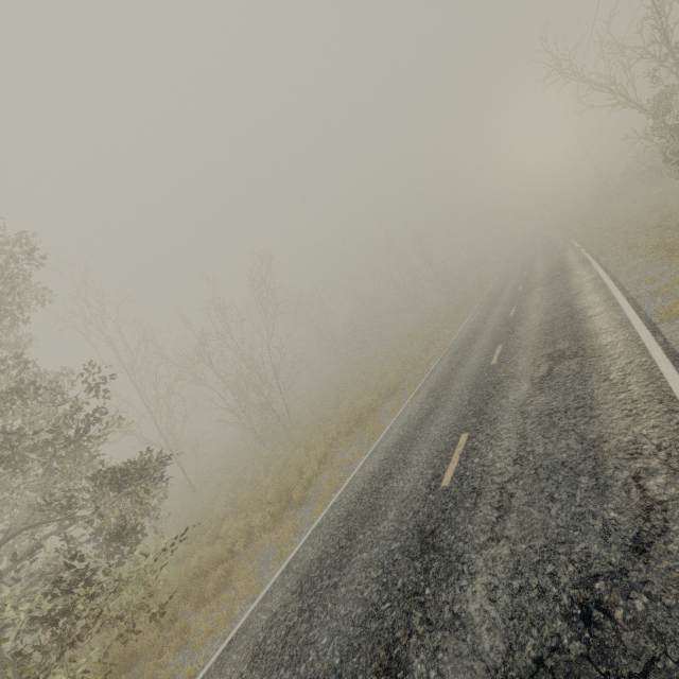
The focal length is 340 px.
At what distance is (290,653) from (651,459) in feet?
17.8

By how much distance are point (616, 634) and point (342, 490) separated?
6.77 meters

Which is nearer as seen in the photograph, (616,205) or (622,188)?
(616,205)

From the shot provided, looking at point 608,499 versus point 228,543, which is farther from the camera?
point 228,543

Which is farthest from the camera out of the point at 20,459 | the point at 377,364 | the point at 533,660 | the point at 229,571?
the point at 377,364

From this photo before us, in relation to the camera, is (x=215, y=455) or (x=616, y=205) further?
(x=215, y=455)

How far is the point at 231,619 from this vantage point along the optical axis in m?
6.86

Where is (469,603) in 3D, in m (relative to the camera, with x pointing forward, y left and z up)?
(3.83, -1.47, -2.97)

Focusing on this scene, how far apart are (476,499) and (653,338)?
203 inches

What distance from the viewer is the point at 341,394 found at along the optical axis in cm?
2497

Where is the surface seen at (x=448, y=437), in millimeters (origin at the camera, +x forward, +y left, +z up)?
(7930, -2540, -2292)

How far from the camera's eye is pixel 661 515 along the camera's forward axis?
355 cm

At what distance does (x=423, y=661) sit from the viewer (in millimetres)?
3525

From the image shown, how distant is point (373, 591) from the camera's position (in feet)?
15.9

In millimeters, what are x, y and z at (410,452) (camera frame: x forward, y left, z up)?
(8469, -1760, -2819)

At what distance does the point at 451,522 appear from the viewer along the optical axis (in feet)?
17.1

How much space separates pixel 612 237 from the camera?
787 inches

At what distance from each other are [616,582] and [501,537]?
1344 millimetres

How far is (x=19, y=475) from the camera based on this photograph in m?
7.18

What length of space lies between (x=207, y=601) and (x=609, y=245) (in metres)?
22.5

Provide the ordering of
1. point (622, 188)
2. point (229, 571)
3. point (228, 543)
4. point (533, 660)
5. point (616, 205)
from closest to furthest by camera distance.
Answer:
point (533, 660) < point (229, 571) < point (228, 543) < point (616, 205) < point (622, 188)
